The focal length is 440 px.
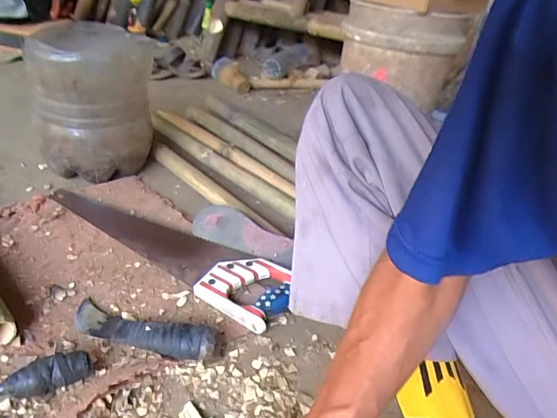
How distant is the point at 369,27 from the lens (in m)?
0.970

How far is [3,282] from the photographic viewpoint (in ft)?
1.936

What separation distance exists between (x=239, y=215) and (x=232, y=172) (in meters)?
0.211

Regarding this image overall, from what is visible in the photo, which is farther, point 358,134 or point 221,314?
point 221,314

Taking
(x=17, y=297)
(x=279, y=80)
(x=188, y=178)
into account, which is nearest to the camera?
(x=17, y=297)

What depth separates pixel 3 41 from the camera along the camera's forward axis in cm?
172.1

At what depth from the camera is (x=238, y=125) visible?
1.177 m

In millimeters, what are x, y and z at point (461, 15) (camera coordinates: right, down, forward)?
(384, -410, 965)

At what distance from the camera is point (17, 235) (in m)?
0.685

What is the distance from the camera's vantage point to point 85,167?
0.840 m

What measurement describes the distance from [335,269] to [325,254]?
1.9 centimetres

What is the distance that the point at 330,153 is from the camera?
43.7 centimetres

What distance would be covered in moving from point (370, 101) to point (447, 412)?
300mm

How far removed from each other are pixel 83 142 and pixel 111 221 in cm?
18.3

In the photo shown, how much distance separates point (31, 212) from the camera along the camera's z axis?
74.2 cm

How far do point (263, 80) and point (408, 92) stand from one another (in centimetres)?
63.5

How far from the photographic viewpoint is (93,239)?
71.4cm

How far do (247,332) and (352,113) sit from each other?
339mm

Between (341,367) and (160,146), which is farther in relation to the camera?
(160,146)

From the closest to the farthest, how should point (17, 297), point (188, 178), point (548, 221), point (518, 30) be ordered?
point (518, 30) < point (548, 221) < point (17, 297) < point (188, 178)

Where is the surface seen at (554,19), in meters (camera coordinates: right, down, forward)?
(0.114, -0.078, 0.193)

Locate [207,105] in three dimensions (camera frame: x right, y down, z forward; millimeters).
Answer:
(-216, -312, 1307)

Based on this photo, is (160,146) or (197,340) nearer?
(197,340)
